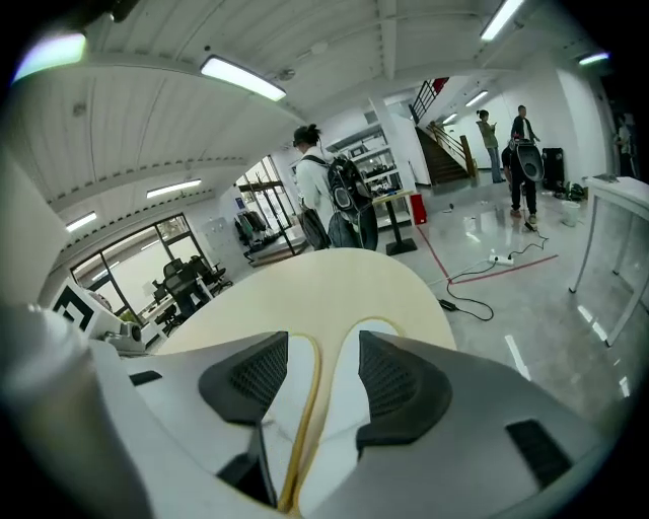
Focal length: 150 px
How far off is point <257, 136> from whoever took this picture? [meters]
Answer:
Estimated at 2.855 m.
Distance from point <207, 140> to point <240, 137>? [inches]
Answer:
Estimated: 30.0 in.
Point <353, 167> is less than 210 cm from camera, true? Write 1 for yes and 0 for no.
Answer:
1
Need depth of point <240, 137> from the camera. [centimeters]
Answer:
260.7 cm, roughly.
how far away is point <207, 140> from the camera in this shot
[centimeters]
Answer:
About 208.8 cm from the camera.
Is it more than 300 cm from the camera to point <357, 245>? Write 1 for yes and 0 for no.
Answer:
0
